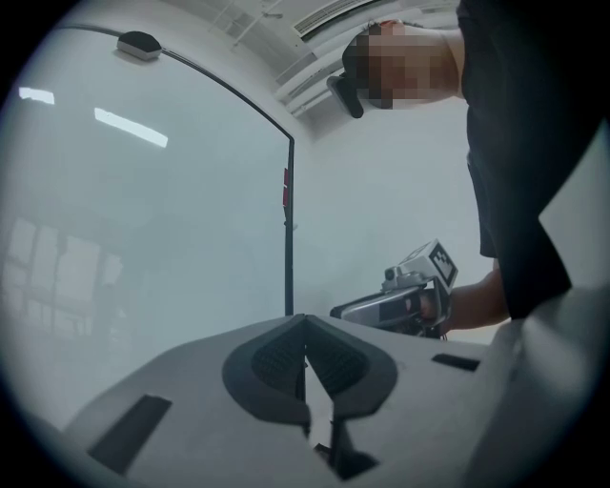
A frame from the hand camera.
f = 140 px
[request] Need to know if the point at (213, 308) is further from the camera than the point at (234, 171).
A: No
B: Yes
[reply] A
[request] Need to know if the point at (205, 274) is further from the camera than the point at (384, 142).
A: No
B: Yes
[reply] A
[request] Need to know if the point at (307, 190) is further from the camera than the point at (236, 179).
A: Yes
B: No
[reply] A
